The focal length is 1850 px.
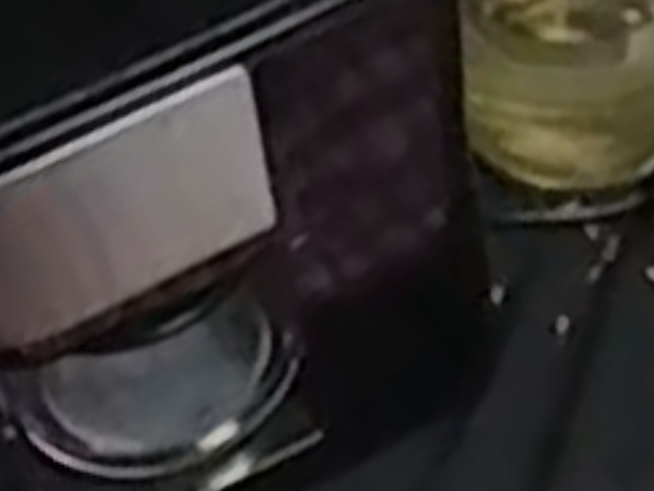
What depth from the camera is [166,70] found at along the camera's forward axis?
52.4 centimetres

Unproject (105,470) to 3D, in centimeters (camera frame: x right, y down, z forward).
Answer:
(-7.9, 8.0, 66.8)

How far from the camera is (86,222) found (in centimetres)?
65.9

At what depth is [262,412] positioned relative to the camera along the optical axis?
69.8cm

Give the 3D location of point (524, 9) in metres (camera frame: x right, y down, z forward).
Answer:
(0.084, -0.101, 0.784)

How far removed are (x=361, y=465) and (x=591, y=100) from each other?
0.18 metres

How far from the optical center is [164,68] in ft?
1.72

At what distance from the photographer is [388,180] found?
788mm

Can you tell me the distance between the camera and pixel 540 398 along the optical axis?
734 millimetres

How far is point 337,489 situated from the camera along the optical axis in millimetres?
716

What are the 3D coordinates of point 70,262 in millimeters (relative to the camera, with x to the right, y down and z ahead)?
(-92, 6, 667)

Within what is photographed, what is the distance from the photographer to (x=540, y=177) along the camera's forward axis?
79.3cm

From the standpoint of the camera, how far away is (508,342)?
751 mm

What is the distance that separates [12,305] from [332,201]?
0.549 feet
